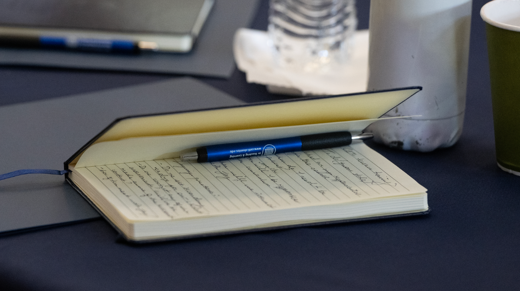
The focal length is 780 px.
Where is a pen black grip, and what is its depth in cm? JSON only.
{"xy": [325, 140], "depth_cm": 54.2}
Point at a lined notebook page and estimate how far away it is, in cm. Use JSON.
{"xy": [248, 181], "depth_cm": 50.6}
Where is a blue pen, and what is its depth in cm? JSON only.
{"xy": [272, 147], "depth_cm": 53.5}
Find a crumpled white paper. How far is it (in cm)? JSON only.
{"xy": [299, 82], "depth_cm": 71.3}
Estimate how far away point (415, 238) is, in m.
0.482
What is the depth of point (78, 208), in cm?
50.0
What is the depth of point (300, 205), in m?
0.479
